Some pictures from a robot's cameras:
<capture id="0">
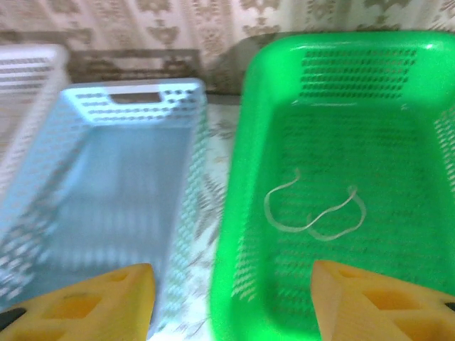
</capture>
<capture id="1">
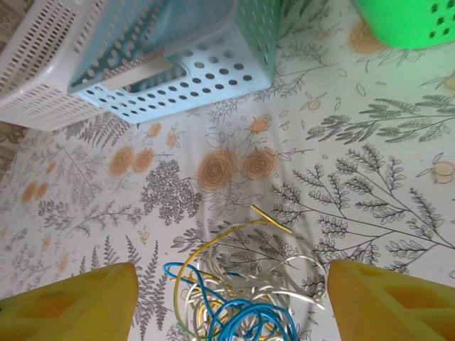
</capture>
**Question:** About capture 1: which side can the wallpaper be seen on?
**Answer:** Right

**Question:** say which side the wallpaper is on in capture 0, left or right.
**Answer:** Left

